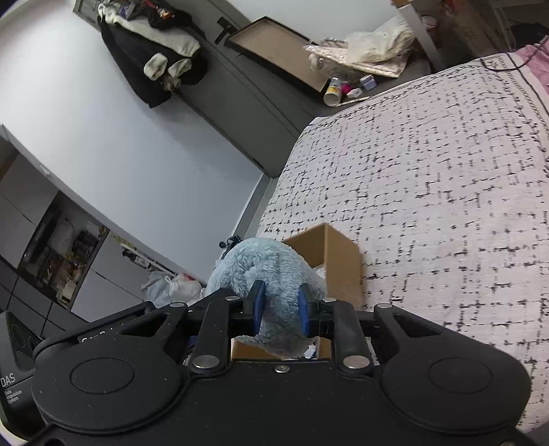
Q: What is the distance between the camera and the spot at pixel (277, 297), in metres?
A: 0.140 meters
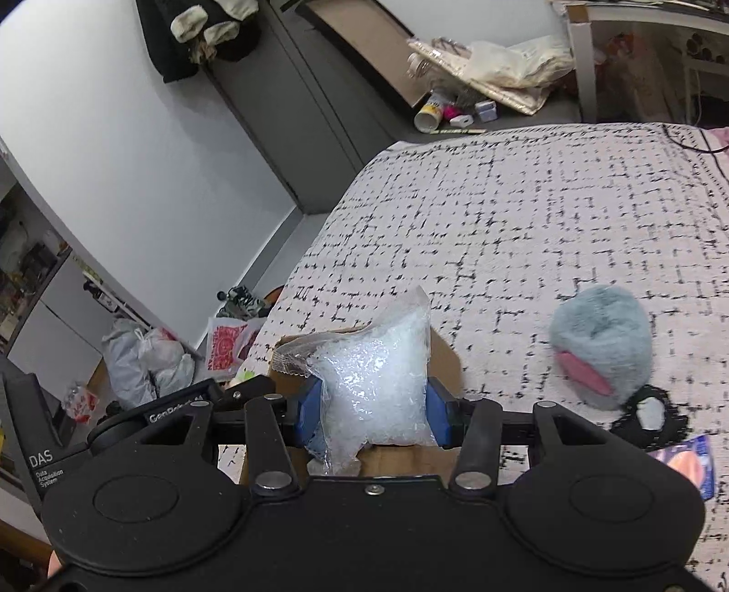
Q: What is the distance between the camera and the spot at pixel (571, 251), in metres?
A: 0.336 meters
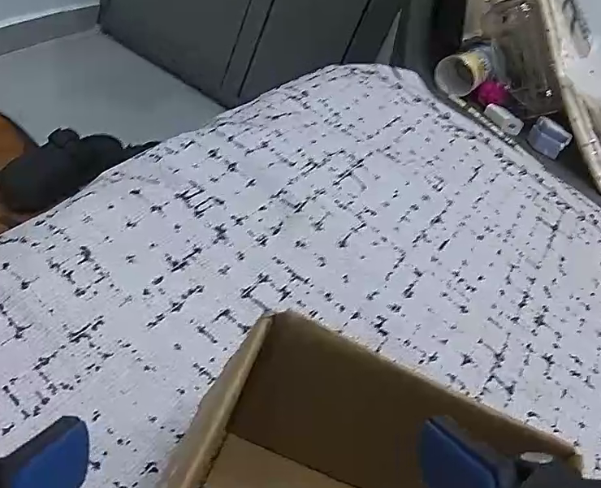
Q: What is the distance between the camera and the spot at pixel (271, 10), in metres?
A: 1.322 meters
